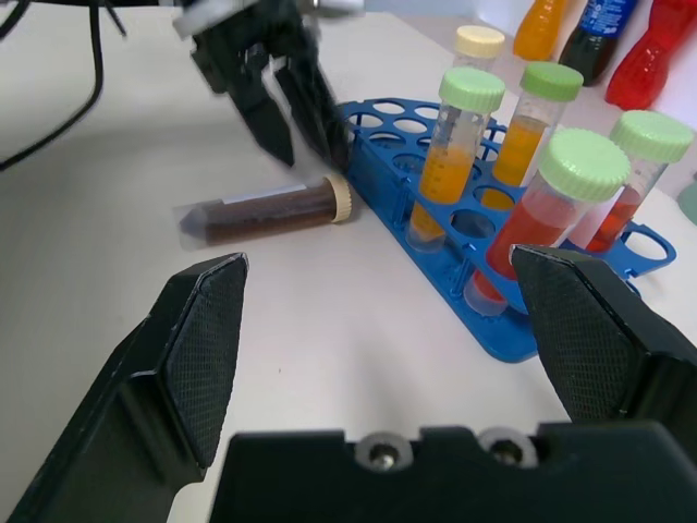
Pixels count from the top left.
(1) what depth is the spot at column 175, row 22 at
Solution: 22.7 cm
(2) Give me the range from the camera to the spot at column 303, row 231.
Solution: 29.6 cm
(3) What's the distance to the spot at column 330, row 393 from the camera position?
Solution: 20.9 cm
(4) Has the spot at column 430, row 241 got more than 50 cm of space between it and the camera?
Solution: no
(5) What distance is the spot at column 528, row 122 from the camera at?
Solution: 26.4 cm
